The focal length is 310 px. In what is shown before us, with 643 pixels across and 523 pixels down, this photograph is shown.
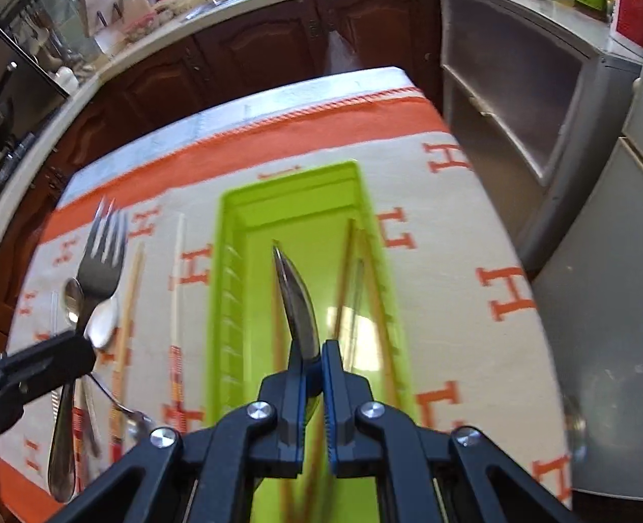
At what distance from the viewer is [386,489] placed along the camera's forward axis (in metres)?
0.055

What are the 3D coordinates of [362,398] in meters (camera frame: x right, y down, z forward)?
(0.013, 0.041, 0.087)

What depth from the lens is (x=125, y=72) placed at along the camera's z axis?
0.708 meters

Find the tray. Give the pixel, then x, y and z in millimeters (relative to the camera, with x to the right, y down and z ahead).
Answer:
(231, 222), at (-74, -32, 247)

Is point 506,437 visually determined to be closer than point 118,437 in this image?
Yes

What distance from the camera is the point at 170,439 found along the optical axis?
0.206 ft

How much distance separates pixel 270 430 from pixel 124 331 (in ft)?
0.828

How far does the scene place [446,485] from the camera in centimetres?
6.1

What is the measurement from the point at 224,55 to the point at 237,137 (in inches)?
24.55

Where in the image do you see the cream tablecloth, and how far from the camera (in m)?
(480, 232), 0.232 m

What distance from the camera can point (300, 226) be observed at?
0.881 ft

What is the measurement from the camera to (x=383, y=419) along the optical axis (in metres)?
0.075

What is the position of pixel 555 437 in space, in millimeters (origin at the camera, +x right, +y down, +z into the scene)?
(158, 116, 139)

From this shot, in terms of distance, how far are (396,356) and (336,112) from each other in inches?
12.09

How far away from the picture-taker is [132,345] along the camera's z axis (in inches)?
9.60

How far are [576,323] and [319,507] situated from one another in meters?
0.632

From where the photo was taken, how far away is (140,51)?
666 mm

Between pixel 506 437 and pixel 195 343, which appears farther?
pixel 195 343

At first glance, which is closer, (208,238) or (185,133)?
(208,238)
